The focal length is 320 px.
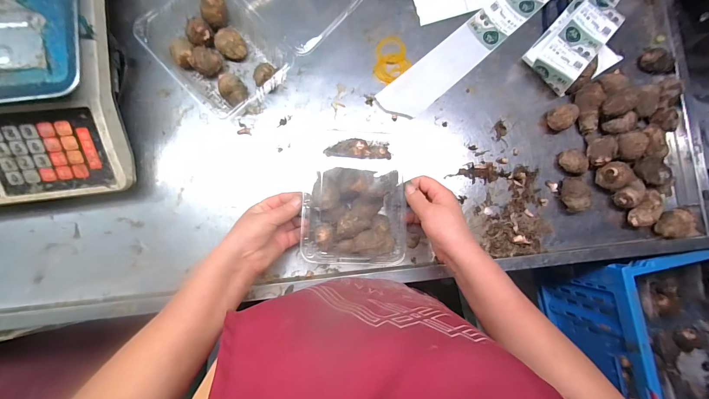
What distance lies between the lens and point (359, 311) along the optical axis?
0.24 metres

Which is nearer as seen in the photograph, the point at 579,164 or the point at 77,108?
the point at 77,108

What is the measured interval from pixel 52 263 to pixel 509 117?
66.6 centimetres

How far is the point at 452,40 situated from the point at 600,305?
0.49m

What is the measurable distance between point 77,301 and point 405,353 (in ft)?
1.43

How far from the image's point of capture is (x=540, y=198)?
47.5cm

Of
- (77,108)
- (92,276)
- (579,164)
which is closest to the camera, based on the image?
(77,108)

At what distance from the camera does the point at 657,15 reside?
1.658 ft

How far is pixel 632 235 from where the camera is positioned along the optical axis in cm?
47.7

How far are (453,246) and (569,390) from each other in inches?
6.45

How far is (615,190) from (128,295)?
69.1cm

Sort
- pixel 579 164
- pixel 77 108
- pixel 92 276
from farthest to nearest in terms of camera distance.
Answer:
pixel 579 164
pixel 92 276
pixel 77 108

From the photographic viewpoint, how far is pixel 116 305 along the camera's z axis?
15.45 inches

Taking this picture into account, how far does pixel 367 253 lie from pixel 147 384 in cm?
24.6

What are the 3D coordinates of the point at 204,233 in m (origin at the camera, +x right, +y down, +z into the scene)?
(-0.204, 0.047, 0.431)

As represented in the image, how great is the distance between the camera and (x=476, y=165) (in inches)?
18.61

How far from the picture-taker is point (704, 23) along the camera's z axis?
0.51m

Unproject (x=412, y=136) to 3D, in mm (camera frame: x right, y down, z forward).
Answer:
(87, -94, 470)

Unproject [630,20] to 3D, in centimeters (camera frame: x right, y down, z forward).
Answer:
(45.5, -29.5, 52.2)

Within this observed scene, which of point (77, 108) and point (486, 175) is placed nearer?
point (77, 108)

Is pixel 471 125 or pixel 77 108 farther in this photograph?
pixel 471 125

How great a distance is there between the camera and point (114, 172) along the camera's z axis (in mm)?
383

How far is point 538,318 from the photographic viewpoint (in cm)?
32.9
